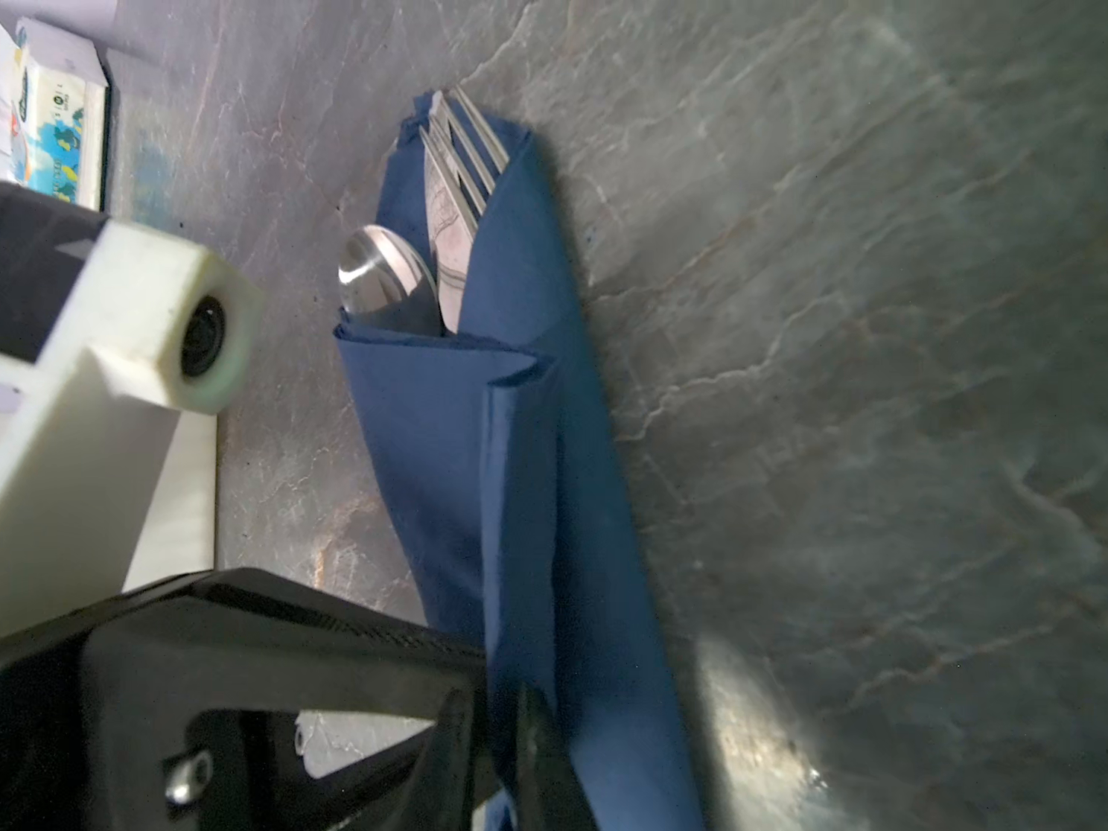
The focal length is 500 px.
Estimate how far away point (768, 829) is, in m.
0.097
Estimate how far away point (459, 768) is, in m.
0.077
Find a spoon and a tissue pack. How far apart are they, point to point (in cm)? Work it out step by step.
Spoon: pixel (389, 290), depth ≈ 14.4 cm
Tissue pack: pixel (56, 97), depth ≈ 42.7 cm
Offset in the image plane ≈ 41.2 cm
Depth offset = 42.7 − 14.4 = 28.3 cm
Straight-line distance = √(offset in the image plane² + depth offset²) = √(41.2² + 28.3²) = 50.0 cm
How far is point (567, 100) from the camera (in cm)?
11.8
